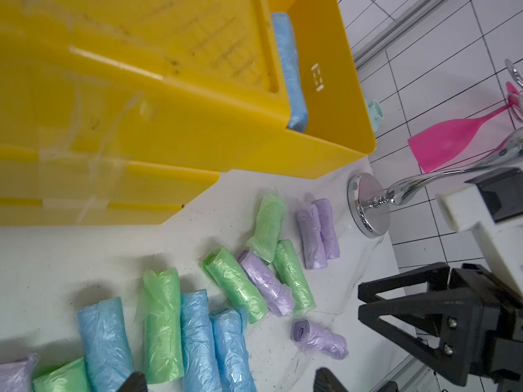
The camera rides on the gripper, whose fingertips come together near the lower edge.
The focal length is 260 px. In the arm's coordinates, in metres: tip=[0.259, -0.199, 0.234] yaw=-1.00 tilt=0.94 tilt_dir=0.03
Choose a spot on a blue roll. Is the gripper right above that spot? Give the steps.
Blue roll: at (110, 367)
Where the gripper would land: (107, 342)
Gap right in the picture ≈ 0.005 m
Gap up in the picture ≈ -0.020 m
Picture right, in the arm's axes = (cos(yaw), sin(yaw)) = (cos(-1.00), sin(-1.00)) = (0.540, -0.841)
Picture up, in the arm's axes = (-sin(yaw), cos(yaw)) = (0.841, 0.540)
Move = gap right · picture right + gap up · picture up = 0.005 · (0.540, -0.841) + (-0.020) · (0.841, 0.540) = (-0.014, -0.015) m
New position = tip + move = (0.259, -0.199) + (-0.014, -0.015) = (0.245, -0.214) m
Length of the move = √((-0.014)² + (-0.015)²) = 0.021 m
Lined up (within 0.02 m)? 0.021 ≥ 0.02, so no
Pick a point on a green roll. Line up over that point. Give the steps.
Green roll: at (220, 266)
Where the gripper would land: (107, 342)
Gap right in the picture ≈ 0.125 m
Gap up in the picture ≈ 0.079 m
Picture right, in the arm's axes = (cos(yaw), sin(yaw)) = (cos(-1.00), sin(-1.00)) = (0.540, -0.841)
Picture up, in the arm's axes = (-sin(yaw), cos(yaw)) = (0.841, 0.540)
Move = gap right · picture right + gap up · picture up = 0.125 · (0.540, -0.841) + 0.079 · (0.841, 0.540) = (0.134, -0.062) m
New position = tip + move = (0.259, -0.199) + (0.134, -0.062) = (0.393, -0.261) m
Length of the move = √(0.134² + (-0.062)²) = 0.148 m
Lined up already (within 0.02 m)? 0.148 ≥ 0.02, so no
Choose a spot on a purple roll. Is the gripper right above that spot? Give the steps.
Purple roll: at (275, 291)
Where the gripper would land: (107, 342)
Gap right in the picture ≈ 0.217 m
Gap up in the picture ≈ 0.053 m
Picture right, in the arm's axes = (cos(yaw), sin(yaw)) = (cos(-1.00), sin(-1.00)) = (0.540, -0.841)
Picture up, in the arm's axes = (-sin(yaw), cos(yaw)) = (0.841, 0.540)
Move = gap right · picture right + gap up · picture up = 0.217 · (0.540, -0.841) + 0.053 · (0.841, 0.540) = (0.162, -0.154) m
New position = tip + move = (0.259, -0.199) + (0.162, -0.154) = (0.421, -0.353) m
Length of the move = √(0.162² + (-0.154)²) = 0.224 m
Lined up (within 0.02 m)? 0.224 ≥ 0.02, so no
